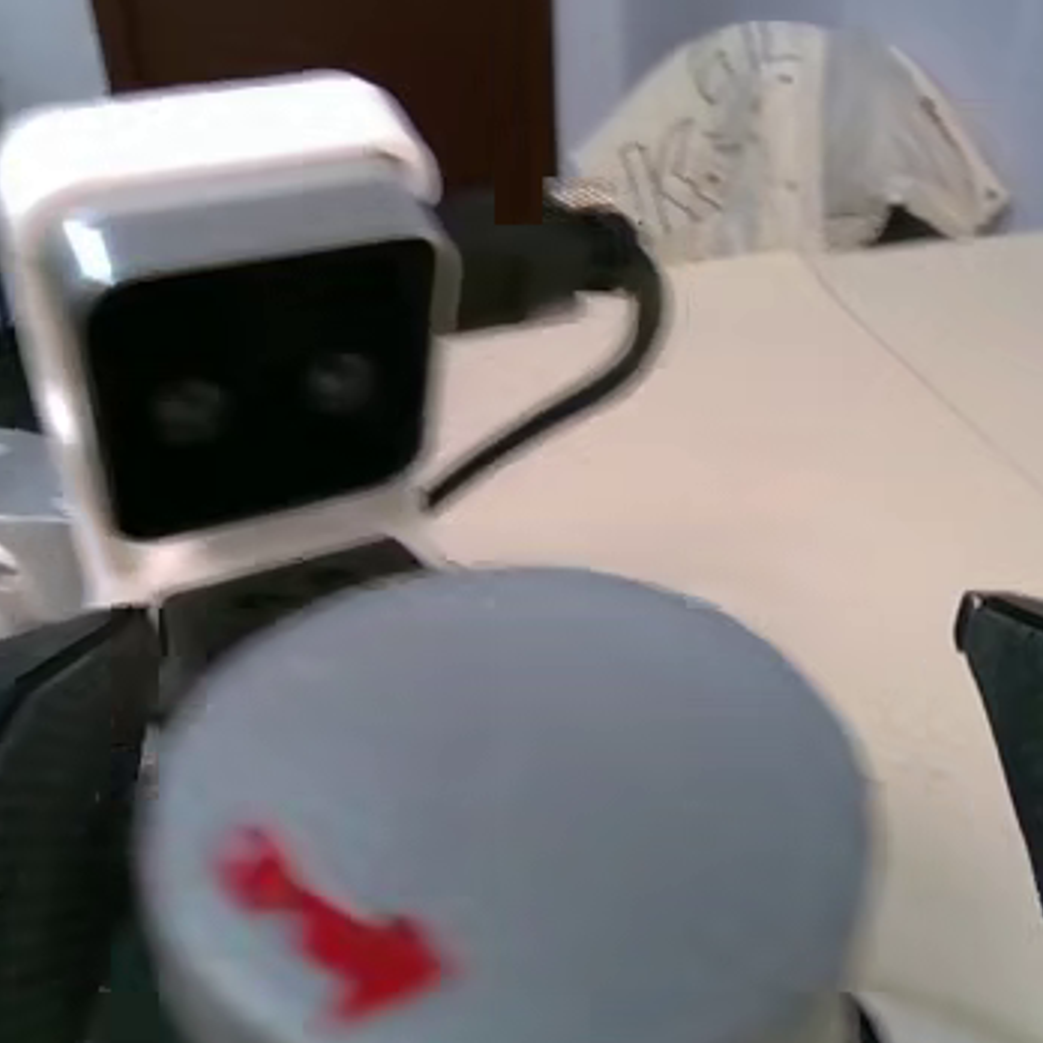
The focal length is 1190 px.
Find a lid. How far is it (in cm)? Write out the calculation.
Pixel: (502, 813)
Edge pixels: (139, 876), (864, 876)
Size in the image = 864 - 139 = 725 px
True size ≈ 4.5 cm
Depth = focal length * true size / size in the image = 1190 * 4.5 / 725 = 7.4 cm
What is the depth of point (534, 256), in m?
0.16
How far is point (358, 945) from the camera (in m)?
0.07
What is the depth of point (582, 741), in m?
0.08
